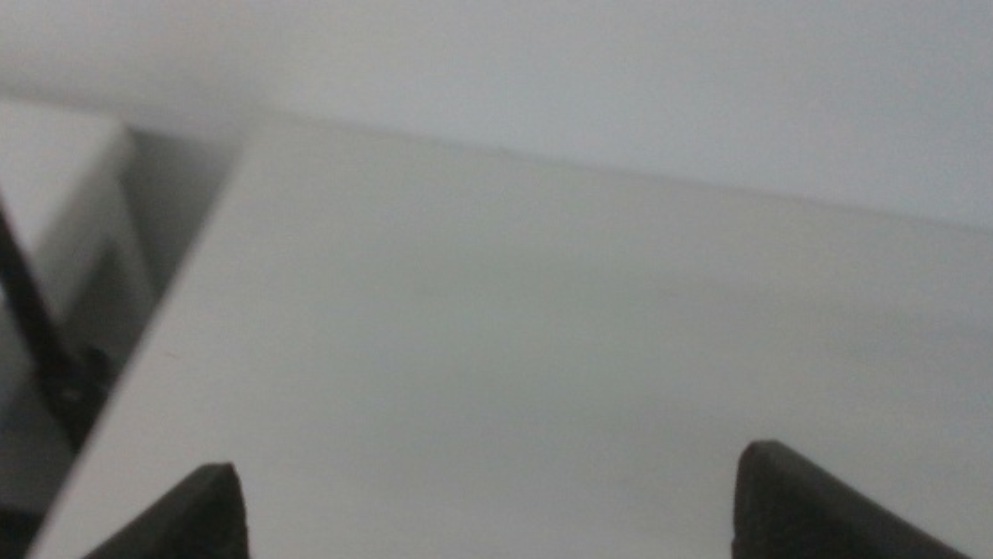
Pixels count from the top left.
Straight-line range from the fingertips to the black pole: 17 inches.
